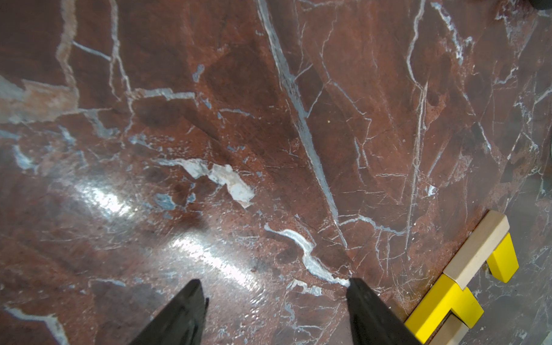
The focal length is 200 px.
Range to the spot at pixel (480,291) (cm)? Roughly 29.2cm.
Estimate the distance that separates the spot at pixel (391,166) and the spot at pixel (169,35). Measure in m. Roughly 0.166m.
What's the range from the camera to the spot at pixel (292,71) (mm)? Roughly 116mm.
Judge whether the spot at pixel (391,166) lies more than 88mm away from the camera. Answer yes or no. Yes.
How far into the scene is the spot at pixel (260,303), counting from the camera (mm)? Roughly 150mm.
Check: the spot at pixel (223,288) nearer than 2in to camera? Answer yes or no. No.
